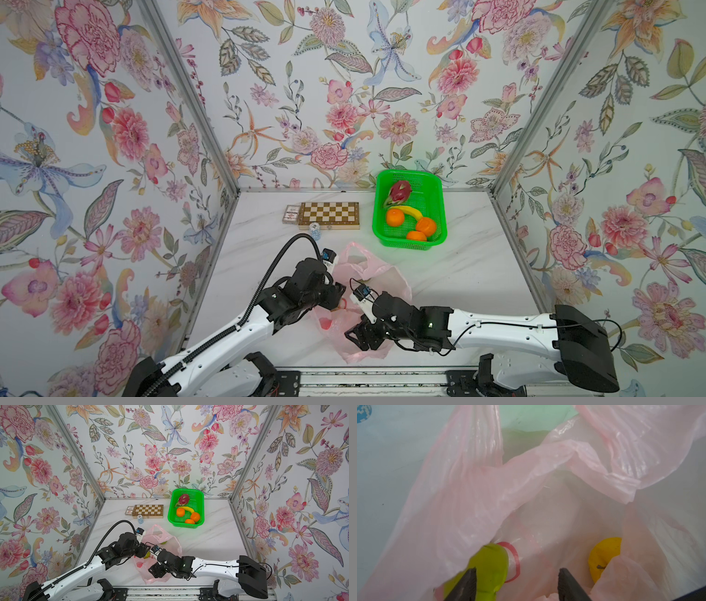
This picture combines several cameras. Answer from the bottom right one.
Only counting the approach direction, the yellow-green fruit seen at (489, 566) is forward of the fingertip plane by 0.047m.
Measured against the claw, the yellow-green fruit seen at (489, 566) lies left.
